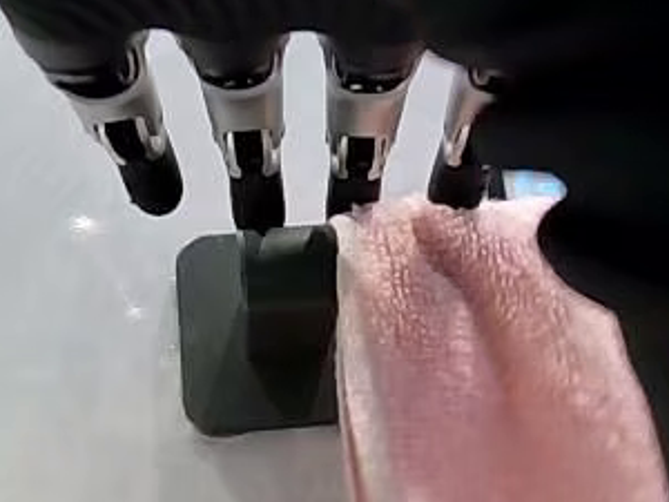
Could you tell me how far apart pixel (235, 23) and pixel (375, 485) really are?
5.5 inches
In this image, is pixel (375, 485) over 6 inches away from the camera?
yes
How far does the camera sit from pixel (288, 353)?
9.0 inches
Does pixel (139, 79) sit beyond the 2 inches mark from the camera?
yes
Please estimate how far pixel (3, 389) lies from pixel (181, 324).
2.5 inches
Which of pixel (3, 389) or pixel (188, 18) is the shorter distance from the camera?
pixel (188, 18)
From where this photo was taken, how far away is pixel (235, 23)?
3.8 inches
